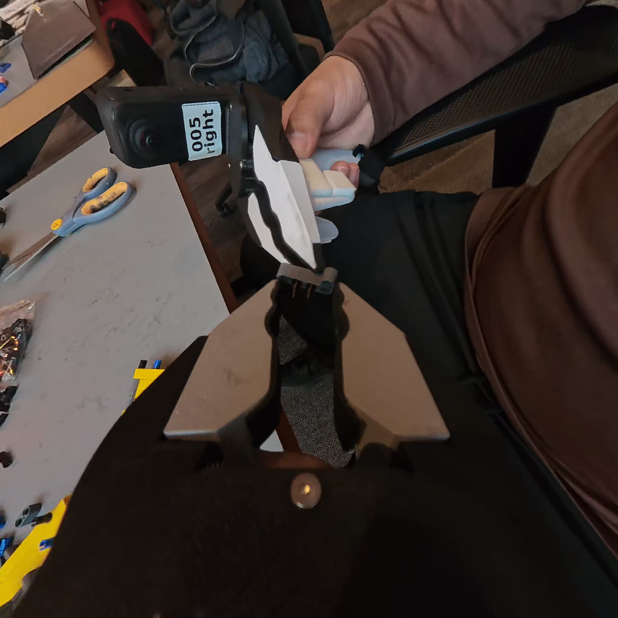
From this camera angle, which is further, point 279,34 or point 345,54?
point 279,34

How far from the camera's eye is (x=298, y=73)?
75.1cm

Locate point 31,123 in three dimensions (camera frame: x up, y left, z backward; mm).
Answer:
(281, 420, -392)

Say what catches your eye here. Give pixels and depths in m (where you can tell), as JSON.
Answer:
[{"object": "grey table", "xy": [117, 301], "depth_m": 0.274}, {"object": "yellow assembly", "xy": [147, 374]}]

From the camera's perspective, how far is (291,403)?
0.86m

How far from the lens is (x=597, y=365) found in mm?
149

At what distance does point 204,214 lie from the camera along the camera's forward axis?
130.9cm

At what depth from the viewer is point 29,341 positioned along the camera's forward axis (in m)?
0.29

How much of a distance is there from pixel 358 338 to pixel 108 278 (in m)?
0.32

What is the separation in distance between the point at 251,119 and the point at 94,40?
41.7cm

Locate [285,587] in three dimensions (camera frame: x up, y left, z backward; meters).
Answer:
(-0.042, 0.004, -0.039)

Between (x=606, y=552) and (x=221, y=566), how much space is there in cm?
27.9

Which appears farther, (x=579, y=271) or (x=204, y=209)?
(x=204, y=209)

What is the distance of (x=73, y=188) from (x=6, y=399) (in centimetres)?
30.7

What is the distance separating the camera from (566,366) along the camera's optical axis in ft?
0.54

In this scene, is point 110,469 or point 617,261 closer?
point 110,469

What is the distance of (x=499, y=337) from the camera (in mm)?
208

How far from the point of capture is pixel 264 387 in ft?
0.24
